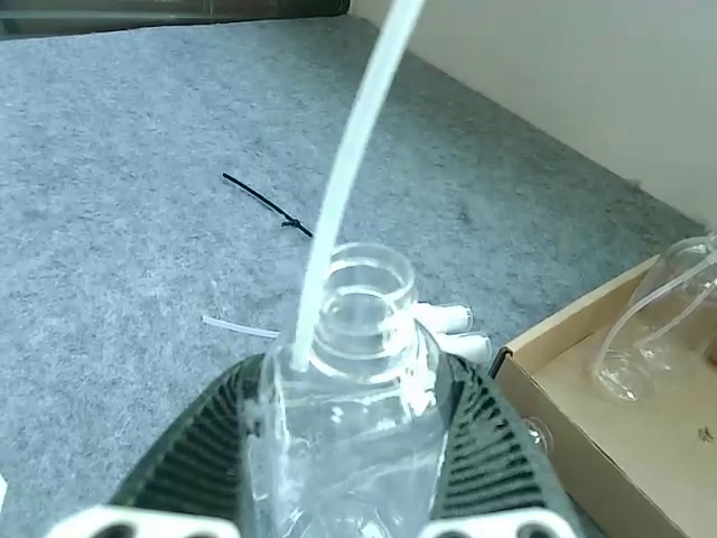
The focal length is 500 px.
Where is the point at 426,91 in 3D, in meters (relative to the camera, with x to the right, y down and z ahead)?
(0.060, -0.193, 0.547)

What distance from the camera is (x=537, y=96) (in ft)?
1.69

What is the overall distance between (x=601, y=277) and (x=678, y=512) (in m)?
0.16

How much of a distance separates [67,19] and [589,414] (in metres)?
0.61

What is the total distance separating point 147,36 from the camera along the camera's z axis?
1.782 ft

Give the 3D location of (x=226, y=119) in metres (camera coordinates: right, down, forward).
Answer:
(-0.125, -0.130, 0.438)

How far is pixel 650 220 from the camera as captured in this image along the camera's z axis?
16.58 inches

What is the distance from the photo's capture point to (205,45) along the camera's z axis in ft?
1.80

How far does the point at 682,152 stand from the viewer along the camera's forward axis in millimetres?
426

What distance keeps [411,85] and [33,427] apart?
0.47 metres

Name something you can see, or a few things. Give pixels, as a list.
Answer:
- clear plastic bottle (362, 302)

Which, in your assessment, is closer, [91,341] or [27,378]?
[27,378]

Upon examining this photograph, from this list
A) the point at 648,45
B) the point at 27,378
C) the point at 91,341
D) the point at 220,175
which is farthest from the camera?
the point at 648,45

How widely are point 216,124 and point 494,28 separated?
308mm

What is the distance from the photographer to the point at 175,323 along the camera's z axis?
0.27 meters

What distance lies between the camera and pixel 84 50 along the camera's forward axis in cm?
49.6

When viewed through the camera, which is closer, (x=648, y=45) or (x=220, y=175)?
(x=220, y=175)

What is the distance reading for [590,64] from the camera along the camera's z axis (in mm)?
465
